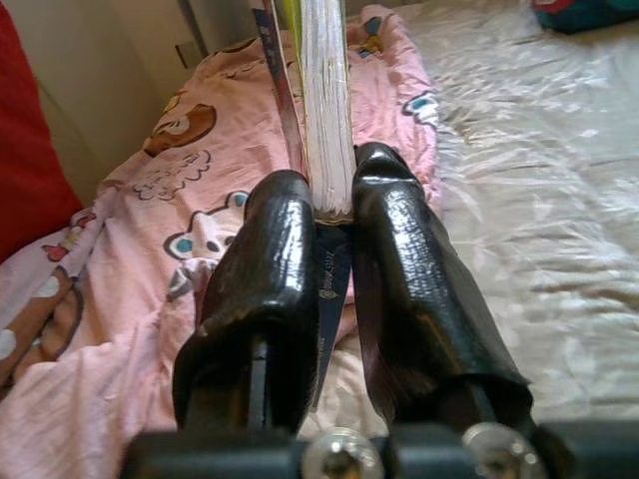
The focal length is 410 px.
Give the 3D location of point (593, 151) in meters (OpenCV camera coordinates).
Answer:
(0.406, -0.127, 0.577)

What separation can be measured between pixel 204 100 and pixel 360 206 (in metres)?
0.965

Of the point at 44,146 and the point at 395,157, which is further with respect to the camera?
the point at 44,146

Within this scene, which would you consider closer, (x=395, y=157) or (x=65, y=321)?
(x=395, y=157)

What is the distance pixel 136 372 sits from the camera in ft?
1.201

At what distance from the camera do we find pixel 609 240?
1.527ft

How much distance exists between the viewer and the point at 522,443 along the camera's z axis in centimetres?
5.5

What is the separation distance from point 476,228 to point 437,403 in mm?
492

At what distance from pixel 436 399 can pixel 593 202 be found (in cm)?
56.2

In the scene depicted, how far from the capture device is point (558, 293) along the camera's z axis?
16.90 inches

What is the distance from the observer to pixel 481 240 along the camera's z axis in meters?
0.505

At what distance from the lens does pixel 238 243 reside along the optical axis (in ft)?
0.229

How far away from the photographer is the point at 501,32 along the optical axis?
36.08 inches

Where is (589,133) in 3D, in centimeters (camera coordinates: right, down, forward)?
(42.1, -16.1, 60.6)

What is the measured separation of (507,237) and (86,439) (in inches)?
19.45

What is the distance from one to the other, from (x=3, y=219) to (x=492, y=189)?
73.6cm

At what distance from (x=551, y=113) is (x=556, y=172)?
16.0 centimetres

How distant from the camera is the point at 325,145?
0.275 feet

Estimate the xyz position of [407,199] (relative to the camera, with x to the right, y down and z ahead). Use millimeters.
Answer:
(16, -7, 72)

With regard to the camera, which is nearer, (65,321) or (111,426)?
(111,426)

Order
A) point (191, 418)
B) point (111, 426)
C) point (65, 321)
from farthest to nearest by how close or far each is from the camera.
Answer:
point (65, 321) → point (111, 426) → point (191, 418)

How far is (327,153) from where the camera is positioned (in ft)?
0.274

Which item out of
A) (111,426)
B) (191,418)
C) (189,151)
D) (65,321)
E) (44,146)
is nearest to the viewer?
(191,418)
